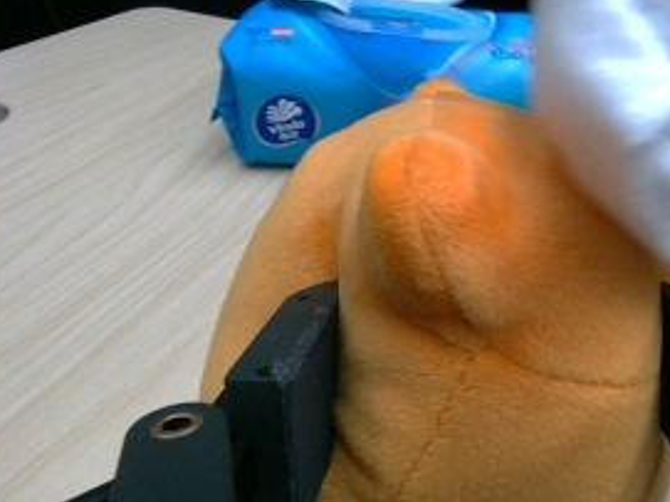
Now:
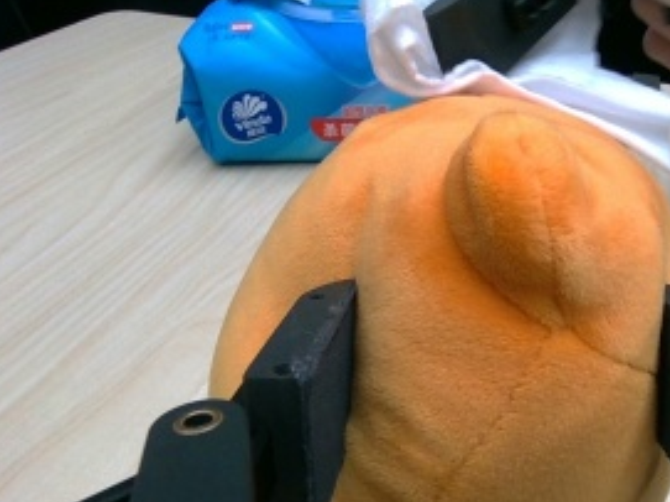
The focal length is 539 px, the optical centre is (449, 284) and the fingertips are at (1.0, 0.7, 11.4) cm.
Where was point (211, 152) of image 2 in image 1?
[242, 153]
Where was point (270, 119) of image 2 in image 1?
[303, 125]
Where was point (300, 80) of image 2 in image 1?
[336, 88]
